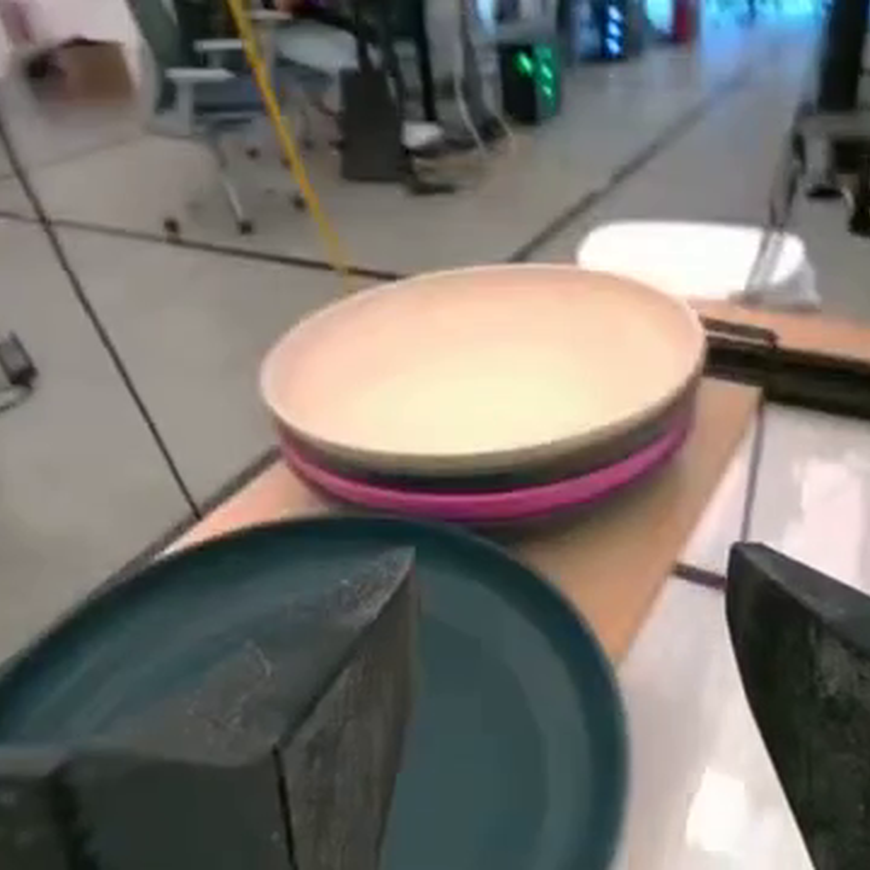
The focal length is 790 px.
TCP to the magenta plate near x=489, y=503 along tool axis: 181 mm.
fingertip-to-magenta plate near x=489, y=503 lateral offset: Left: 22 mm.
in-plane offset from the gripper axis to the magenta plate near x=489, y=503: Left: 22 mm and down: 71 mm.
